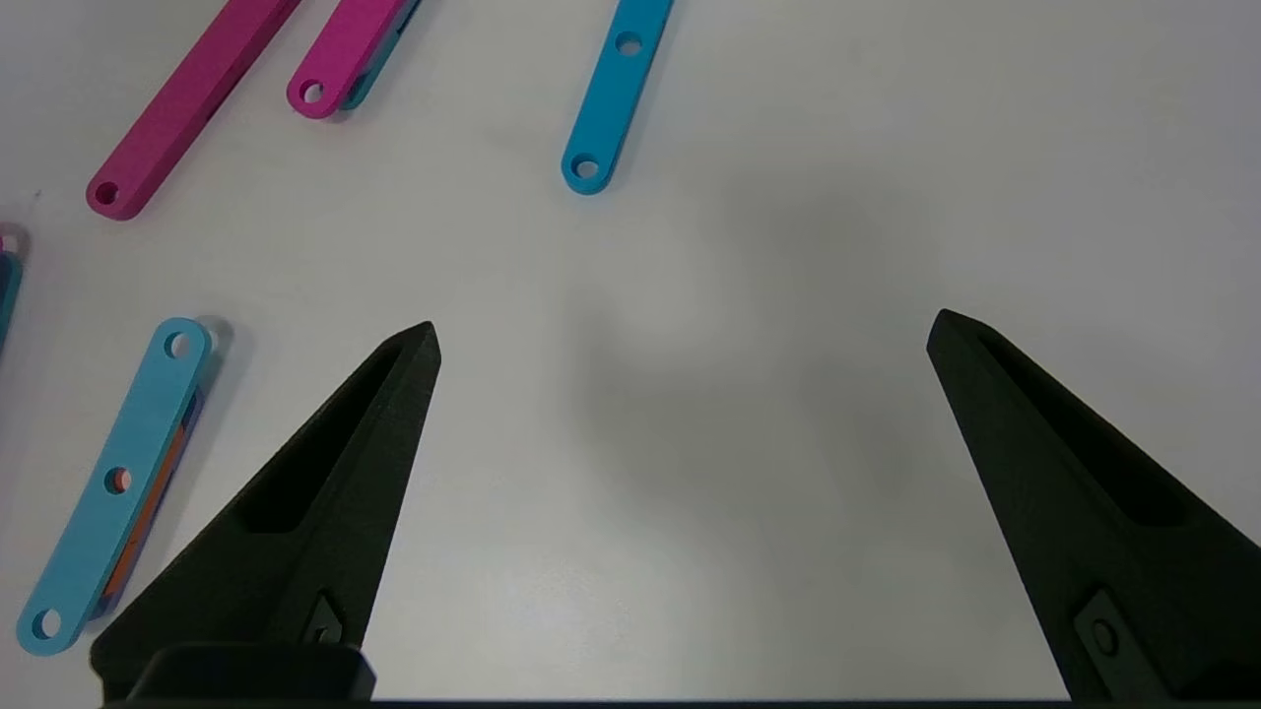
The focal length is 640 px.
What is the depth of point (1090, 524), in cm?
8.0
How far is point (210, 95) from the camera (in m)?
0.240
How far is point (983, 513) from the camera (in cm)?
21.1
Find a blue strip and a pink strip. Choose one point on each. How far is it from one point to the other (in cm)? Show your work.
Blue strip: at (593, 151), depth ≈ 22.8 cm
Pink strip: at (164, 131), depth ≈ 23.9 cm
Offset in the image plane ≈ 16.3 cm
Depth offset = 23.9 − 22.8 = 1.1 cm
Straight-line distance = √(offset in the image plane² + depth offset²) = √(16.3² + 1.1²) = 16.3 cm
